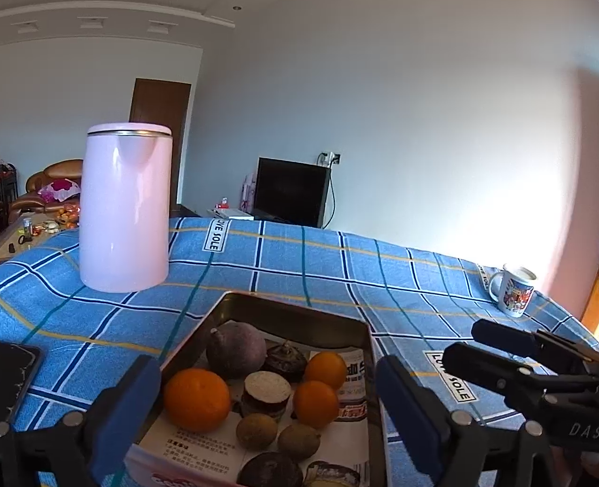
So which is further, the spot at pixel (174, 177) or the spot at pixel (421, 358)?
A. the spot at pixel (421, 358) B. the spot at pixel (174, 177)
B.

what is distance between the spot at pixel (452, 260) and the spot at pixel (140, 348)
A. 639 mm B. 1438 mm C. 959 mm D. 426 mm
A.

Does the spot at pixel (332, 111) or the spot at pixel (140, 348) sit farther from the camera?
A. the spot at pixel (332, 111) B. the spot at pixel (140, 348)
A.

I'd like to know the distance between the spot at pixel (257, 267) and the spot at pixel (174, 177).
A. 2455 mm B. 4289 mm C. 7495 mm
B.

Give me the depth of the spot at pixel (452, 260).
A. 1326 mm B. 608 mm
B.

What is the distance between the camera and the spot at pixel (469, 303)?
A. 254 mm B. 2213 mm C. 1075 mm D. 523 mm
D.

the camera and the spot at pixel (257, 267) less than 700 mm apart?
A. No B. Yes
B.

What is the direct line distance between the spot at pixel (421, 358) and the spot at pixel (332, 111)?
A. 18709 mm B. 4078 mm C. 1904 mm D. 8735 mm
C.

